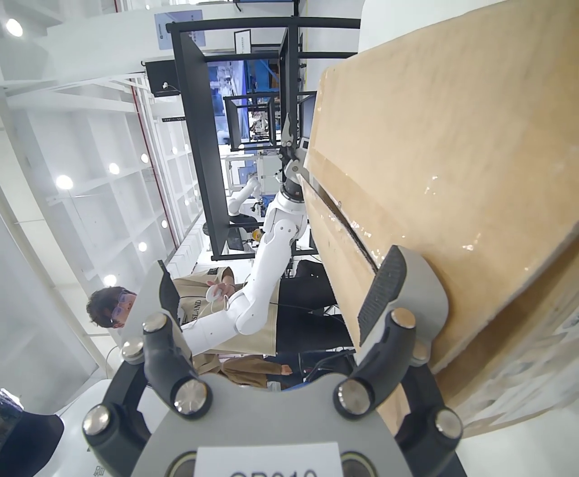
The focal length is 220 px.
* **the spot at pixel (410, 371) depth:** 7.5 centimeters.
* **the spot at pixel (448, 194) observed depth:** 8.0 centimeters.
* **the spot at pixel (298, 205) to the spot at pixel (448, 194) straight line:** 41.0 centimeters.
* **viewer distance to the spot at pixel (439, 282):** 7.9 centimeters.
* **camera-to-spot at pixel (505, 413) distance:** 11.8 centimeters.
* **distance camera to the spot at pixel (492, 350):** 7.6 centimeters.
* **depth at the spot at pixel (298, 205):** 48.5 centimeters.
